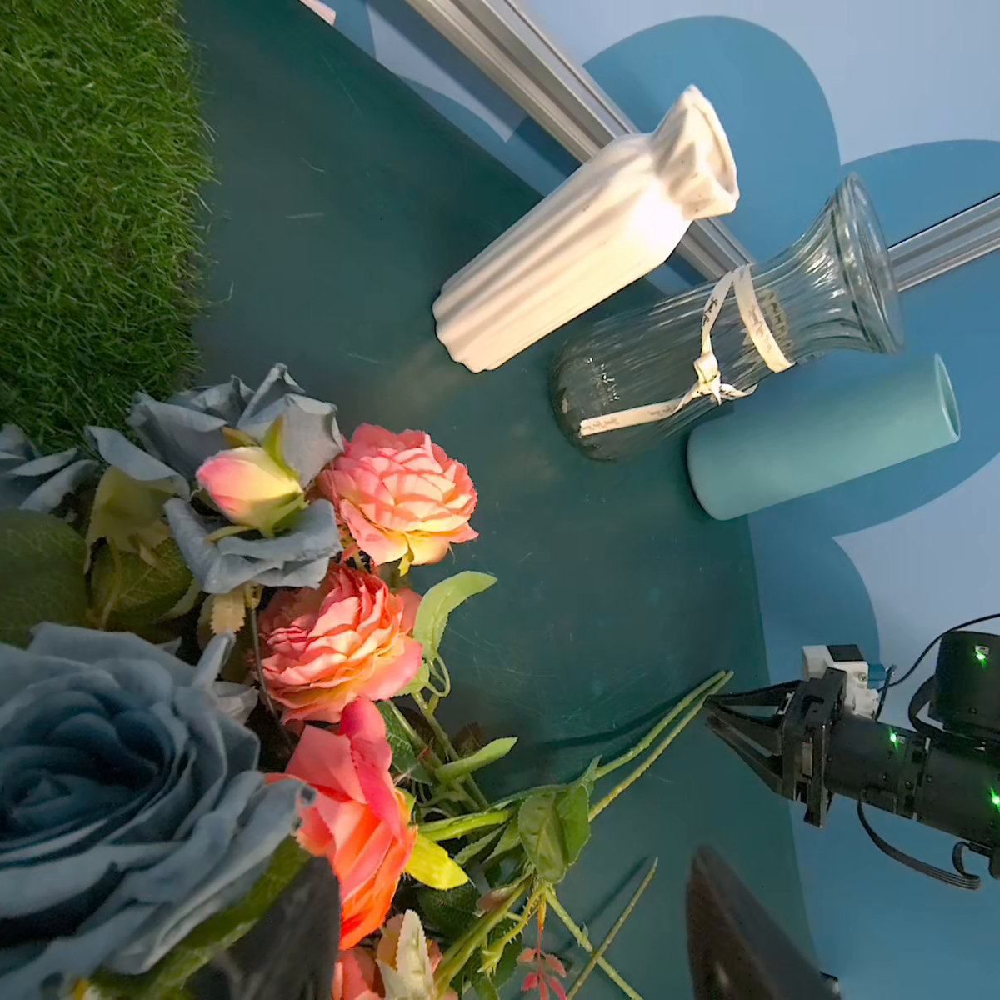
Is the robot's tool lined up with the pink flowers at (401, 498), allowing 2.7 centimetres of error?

no

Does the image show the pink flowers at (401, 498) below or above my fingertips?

above

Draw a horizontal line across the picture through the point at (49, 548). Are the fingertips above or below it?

below

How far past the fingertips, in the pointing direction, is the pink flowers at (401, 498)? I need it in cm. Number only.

14.3

